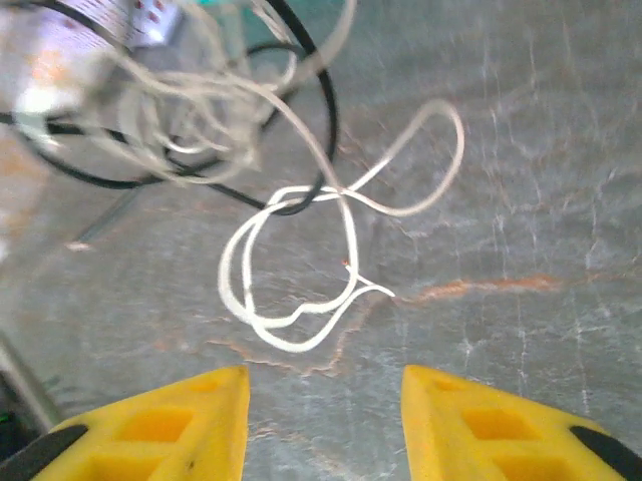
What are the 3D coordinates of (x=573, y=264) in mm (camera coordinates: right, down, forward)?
(95, 10, 148)

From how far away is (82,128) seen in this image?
484 mm

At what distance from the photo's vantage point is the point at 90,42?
48.8 centimetres

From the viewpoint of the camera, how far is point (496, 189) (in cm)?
17.4

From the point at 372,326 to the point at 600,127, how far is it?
12.8 centimetres

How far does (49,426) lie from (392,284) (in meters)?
0.310

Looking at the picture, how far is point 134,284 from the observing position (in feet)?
1.010

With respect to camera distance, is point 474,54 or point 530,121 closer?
point 530,121

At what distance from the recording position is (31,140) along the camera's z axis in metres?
0.548

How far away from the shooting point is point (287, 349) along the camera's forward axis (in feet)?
0.682

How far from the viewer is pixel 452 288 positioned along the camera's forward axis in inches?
6.70

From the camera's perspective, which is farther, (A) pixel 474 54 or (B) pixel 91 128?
(B) pixel 91 128

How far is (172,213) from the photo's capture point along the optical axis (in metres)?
0.310

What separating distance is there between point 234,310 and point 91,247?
0.700ft

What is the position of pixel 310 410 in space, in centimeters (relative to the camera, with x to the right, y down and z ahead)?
(-0.7, 8.4, 18.9)

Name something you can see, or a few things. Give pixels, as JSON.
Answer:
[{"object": "white cord", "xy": [350, 241]}, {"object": "black cable", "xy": [331, 112]}]

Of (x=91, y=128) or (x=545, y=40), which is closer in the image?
(x=545, y=40)

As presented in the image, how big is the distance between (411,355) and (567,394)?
5.8 centimetres
